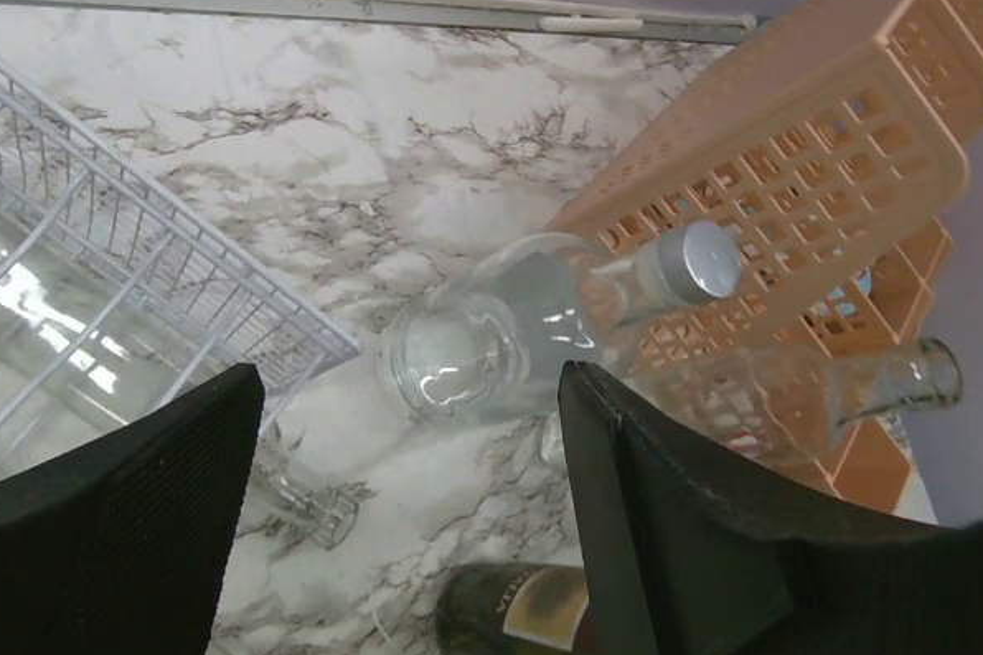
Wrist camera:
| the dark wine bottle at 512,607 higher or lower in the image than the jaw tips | Lower |
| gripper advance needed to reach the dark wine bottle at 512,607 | 1.1 in |
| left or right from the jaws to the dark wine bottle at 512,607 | Right |
